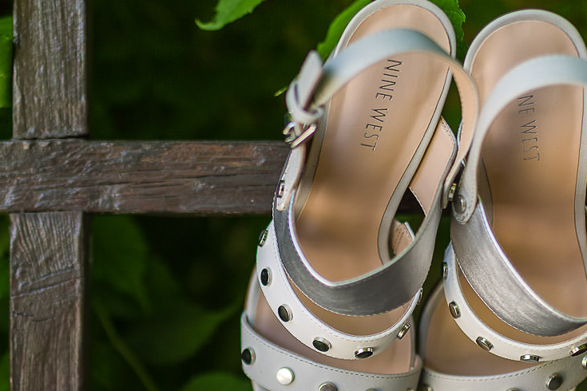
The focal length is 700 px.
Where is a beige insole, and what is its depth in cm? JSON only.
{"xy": [366, 179], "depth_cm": 32.4}
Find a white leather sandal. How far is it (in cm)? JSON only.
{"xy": [353, 242], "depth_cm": 32.8}
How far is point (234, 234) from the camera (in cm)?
49.5
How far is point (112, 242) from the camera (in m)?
0.386
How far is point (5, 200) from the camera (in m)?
0.295
